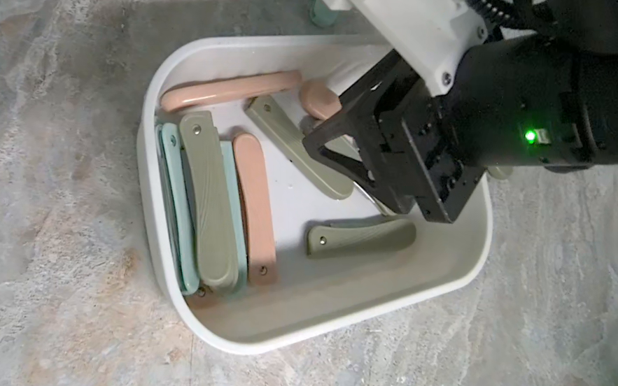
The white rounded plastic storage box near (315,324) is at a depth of 27 centimetres.
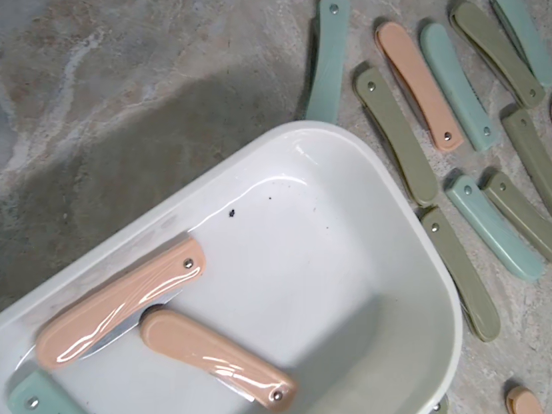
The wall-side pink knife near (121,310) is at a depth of 25 centimetres.
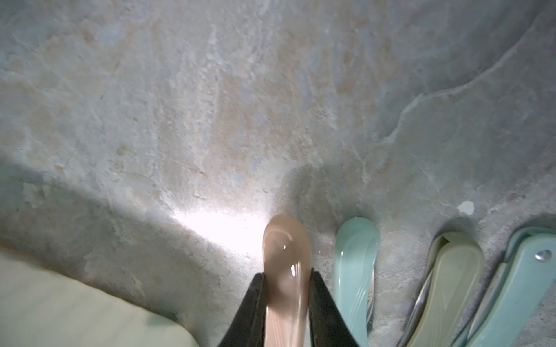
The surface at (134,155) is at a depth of 11 centimetres.
